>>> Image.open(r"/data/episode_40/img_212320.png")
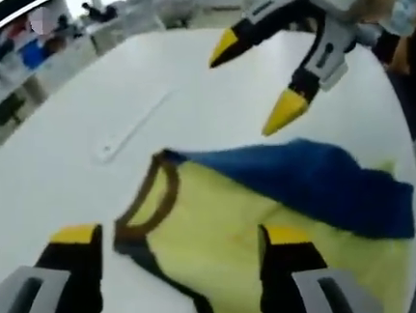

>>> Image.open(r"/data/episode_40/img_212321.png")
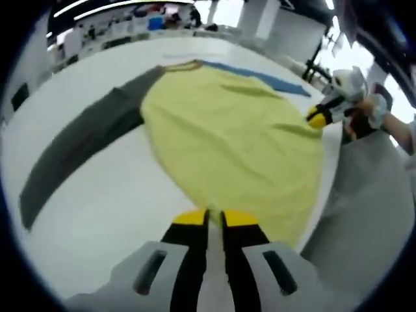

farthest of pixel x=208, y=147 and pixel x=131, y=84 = pixel x=131, y=84
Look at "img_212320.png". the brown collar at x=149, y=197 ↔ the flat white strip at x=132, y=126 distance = 0.19 metres
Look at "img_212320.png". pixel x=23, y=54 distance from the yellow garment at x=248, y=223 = 2.42 metres
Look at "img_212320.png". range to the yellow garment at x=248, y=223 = 0.25 metres
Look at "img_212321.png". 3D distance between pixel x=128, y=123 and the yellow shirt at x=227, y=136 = 0.14 metres
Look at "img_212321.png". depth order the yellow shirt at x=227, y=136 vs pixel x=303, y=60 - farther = pixel x=303, y=60
